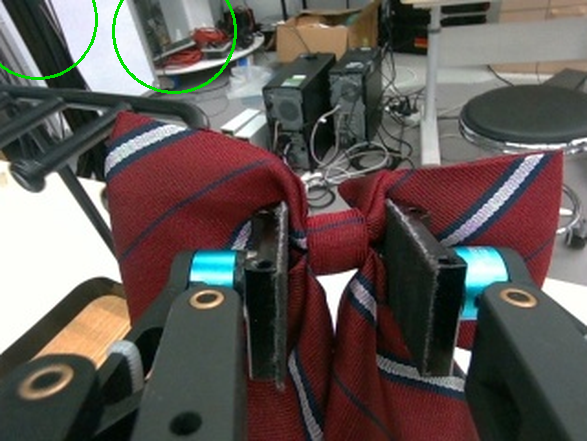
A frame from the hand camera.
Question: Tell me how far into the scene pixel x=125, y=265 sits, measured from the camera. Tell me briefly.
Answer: 10.3 cm from the camera.

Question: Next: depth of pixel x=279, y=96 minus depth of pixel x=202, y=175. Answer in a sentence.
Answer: The gap is 137.8 cm.

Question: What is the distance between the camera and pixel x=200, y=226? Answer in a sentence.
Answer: That's 10.0 cm.

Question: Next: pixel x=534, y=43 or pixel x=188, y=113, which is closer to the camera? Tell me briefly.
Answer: Looks like pixel x=188, y=113.

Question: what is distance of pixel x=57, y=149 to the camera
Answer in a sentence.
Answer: The depth is 14.0 cm.

